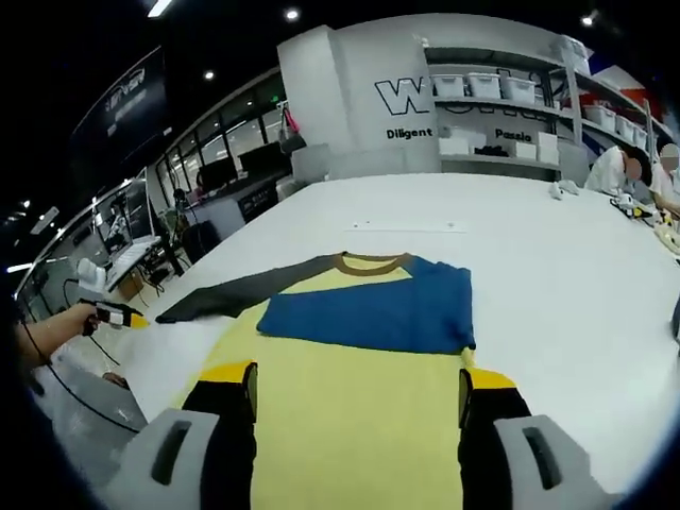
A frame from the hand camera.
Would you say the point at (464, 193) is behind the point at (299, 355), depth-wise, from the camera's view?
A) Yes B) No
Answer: A
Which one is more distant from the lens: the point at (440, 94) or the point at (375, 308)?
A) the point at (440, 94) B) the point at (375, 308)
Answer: A
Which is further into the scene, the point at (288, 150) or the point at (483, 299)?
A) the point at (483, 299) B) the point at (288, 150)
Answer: B
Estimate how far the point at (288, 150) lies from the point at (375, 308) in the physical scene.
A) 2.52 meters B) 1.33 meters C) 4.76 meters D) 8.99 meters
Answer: A
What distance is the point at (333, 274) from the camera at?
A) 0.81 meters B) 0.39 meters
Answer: B
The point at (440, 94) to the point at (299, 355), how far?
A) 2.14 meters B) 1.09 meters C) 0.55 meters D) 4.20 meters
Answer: A
